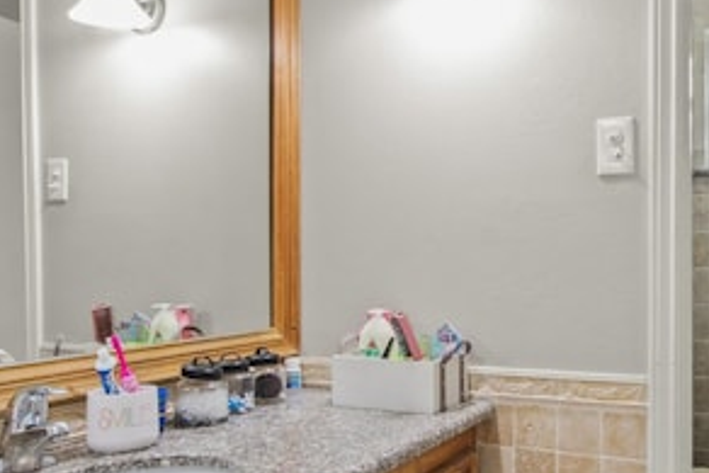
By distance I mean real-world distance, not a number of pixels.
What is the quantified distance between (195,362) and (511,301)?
0.70m

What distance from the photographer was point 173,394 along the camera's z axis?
1509mm

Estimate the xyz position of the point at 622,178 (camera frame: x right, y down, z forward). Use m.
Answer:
(0.57, -0.12, 1.40)

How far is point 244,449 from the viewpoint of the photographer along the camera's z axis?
125cm

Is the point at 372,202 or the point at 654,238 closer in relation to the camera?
the point at 654,238

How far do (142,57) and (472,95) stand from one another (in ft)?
2.35

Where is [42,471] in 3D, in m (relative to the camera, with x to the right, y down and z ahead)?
(-0.47, 0.37, 1.19)

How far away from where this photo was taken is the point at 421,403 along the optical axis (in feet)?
4.74

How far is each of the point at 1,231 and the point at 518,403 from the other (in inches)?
40.9

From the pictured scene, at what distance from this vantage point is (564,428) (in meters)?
1.43

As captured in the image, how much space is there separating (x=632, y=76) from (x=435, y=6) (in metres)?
0.50

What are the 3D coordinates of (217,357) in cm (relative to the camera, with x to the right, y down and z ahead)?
(-29, 28, 166)

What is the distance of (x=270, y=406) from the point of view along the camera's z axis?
160 centimetres

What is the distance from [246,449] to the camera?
125cm

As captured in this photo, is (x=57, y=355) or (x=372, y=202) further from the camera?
(x=372, y=202)

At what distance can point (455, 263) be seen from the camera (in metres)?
1.61

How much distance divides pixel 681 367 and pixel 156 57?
1319 millimetres

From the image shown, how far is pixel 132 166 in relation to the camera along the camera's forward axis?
5.28 feet

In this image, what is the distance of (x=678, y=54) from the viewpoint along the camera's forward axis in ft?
4.44

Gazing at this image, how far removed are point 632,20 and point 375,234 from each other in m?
0.76
